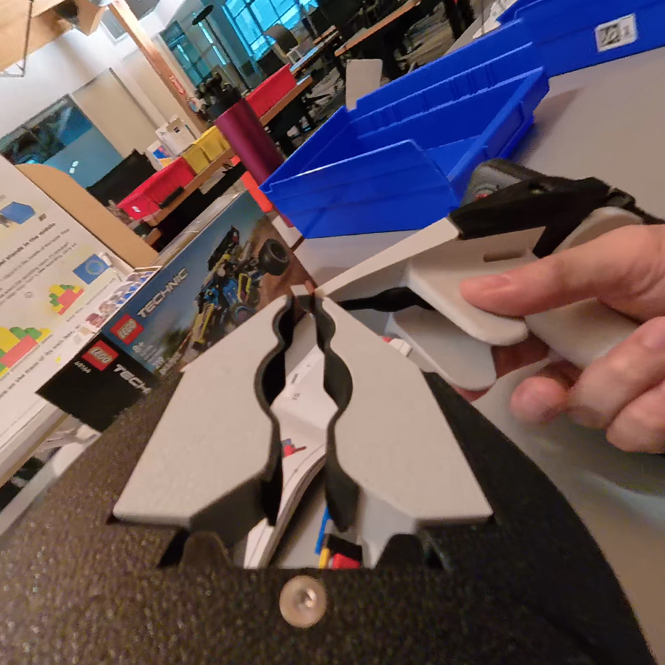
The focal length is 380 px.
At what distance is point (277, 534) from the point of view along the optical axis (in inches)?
9.26

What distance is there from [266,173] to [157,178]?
4.164ft

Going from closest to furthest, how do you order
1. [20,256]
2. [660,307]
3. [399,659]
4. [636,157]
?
[399,659] → [660,307] → [636,157] → [20,256]

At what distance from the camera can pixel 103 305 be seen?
13.73 inches

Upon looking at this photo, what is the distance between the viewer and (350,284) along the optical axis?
154 mm

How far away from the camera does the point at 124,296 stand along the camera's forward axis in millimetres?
331

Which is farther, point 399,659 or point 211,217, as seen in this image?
point 211,217

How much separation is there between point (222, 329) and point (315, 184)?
0.216 metres

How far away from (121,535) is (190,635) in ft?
0.072

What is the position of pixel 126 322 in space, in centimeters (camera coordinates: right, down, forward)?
(-17.9, -0.9, 31.6)

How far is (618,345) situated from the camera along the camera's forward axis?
14.7 cm

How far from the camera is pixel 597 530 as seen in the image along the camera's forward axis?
0.173 m

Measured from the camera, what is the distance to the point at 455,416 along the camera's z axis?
8.6 centimetres

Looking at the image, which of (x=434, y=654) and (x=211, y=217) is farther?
(x=211, y=217)

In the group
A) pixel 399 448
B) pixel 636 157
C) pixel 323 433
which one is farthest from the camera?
pixel 636 157

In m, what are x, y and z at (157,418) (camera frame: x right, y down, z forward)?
(-0.039, 0.019, 0.080)

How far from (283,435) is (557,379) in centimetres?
19.2

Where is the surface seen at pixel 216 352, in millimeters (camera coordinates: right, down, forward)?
(-32, 6, 102)

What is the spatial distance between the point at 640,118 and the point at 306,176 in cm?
32.2

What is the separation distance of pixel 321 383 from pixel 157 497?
0.269m

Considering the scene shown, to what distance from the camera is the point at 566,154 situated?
15.26 inches

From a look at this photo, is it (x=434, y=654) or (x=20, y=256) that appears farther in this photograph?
(x=20, y=256)

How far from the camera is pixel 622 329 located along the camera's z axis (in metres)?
0.154
